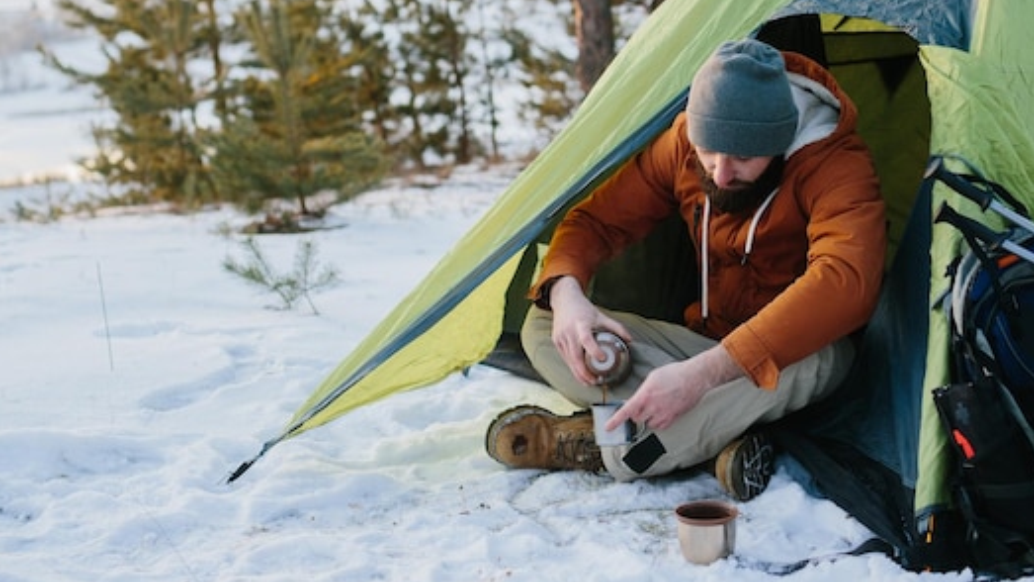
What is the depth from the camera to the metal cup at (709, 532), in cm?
235.4
